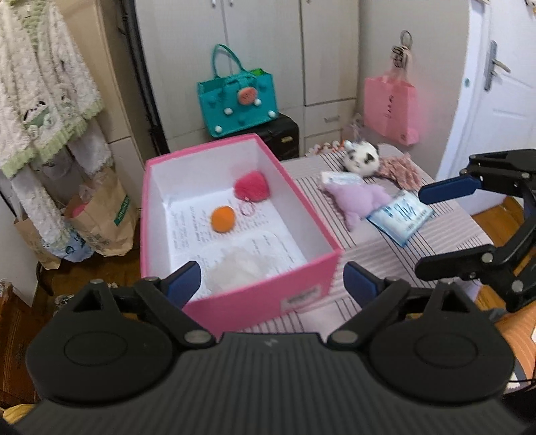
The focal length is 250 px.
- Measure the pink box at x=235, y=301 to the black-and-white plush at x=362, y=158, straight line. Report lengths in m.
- Around 0.371 m
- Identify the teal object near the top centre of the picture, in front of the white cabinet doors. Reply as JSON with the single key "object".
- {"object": "handbag"}
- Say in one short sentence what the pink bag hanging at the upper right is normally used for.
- It is normally used for carrying things.
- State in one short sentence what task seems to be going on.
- Soft toys and other small items seem to be being sorted into or out of a bin.
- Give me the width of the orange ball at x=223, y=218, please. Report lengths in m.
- Around 0.042 m
